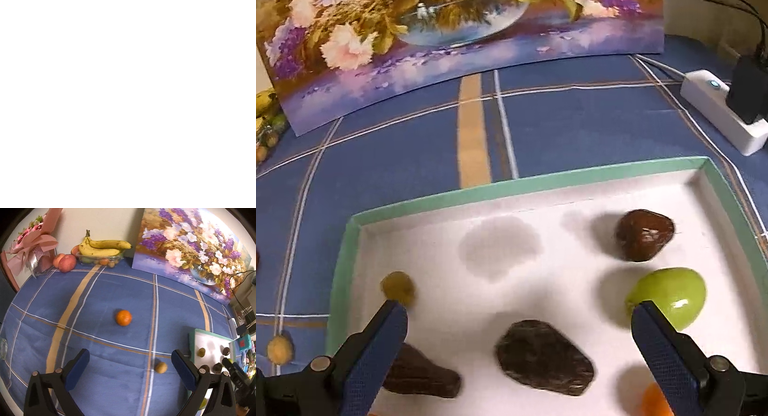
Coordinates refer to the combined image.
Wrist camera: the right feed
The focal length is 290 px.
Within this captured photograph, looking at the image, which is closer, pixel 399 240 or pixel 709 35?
pixel 399 240

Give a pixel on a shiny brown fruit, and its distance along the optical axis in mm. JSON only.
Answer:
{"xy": [642, 235], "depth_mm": 162}

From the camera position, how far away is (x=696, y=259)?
6.79 inches

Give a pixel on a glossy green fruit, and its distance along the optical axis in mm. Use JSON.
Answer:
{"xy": [668, 297], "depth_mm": 129}

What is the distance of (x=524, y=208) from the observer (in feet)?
0.704

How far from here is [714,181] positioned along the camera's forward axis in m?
0.183

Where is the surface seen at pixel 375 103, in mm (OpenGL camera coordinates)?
(-195, 151, -358)

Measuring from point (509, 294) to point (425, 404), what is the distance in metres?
0.093

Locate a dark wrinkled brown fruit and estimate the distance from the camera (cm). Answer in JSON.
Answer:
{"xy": [544, 357], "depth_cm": 12.9}

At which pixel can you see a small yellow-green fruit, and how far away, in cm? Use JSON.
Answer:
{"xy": [398, 288], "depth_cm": 17.3}

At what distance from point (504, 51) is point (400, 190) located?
22.7cm

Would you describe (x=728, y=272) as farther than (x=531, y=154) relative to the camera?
No

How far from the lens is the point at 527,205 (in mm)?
213

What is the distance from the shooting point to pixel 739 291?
150mm

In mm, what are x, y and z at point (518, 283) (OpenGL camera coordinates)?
(4, -50, -184)

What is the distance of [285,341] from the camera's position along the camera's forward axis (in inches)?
6.45

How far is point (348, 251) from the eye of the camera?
19.0 cm

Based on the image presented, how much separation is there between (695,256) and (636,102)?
18.3cm

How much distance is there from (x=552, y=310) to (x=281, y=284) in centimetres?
25.8

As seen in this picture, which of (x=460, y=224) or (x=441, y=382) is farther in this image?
(x=460, y=224)

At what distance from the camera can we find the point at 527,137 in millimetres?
257
